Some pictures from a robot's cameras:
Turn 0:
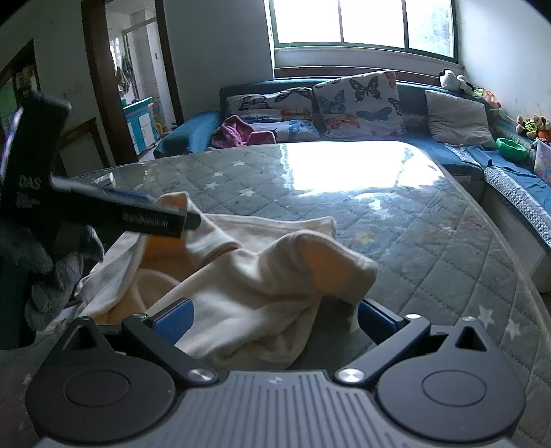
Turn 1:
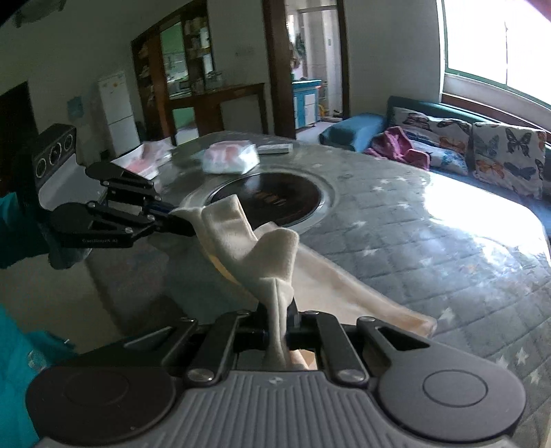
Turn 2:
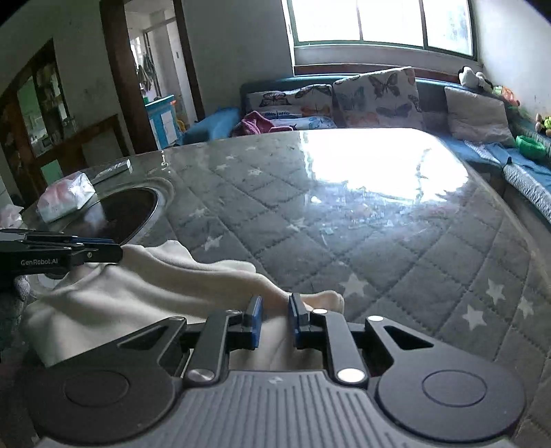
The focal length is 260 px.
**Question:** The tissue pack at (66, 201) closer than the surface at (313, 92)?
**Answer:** yep

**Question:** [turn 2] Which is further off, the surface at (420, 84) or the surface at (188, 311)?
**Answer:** the surface at (420, 84)

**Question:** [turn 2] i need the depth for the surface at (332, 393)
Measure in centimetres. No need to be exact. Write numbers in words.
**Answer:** five centimetres

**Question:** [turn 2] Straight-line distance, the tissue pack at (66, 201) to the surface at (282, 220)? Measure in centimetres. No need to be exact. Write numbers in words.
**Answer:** forty-five centimetres

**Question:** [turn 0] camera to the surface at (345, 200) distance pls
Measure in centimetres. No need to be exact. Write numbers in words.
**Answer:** thirty-four centimetres

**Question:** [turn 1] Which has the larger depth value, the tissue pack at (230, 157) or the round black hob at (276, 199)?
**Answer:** the tissue pack

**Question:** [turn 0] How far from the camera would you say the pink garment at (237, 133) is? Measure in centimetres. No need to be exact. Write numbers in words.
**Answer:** one hundred forty-one centimetres

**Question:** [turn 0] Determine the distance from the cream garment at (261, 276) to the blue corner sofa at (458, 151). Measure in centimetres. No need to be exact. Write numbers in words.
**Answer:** one hundred seventy-five centimetres

